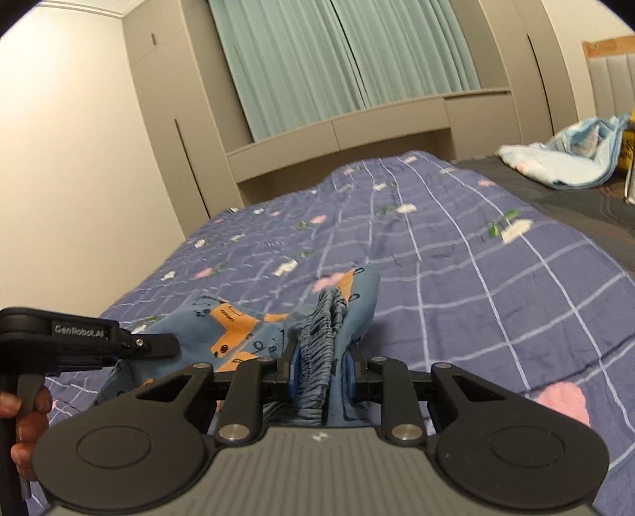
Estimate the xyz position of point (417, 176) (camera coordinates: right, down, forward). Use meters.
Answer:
(0.264, -0.272, 0.742)

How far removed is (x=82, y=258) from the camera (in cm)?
116.3

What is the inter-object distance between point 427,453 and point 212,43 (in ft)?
8.396

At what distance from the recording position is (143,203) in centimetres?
164.1

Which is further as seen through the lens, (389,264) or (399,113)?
(399,113)

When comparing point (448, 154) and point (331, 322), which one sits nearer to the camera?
point (331, 322)

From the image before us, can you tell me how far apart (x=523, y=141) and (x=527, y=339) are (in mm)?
1833

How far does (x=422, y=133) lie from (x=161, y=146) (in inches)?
68.71

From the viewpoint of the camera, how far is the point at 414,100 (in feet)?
4.608

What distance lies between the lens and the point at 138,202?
1.595m

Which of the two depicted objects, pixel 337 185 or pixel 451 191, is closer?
pixel 451 191

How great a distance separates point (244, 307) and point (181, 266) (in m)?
0.434

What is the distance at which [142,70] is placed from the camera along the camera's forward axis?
144.5 centimetres

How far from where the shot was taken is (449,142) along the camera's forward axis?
1.503m

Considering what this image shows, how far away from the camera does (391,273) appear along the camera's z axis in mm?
336

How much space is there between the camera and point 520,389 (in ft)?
0.487

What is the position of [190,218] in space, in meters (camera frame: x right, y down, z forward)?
(-0.932, -0.415, 1.936)
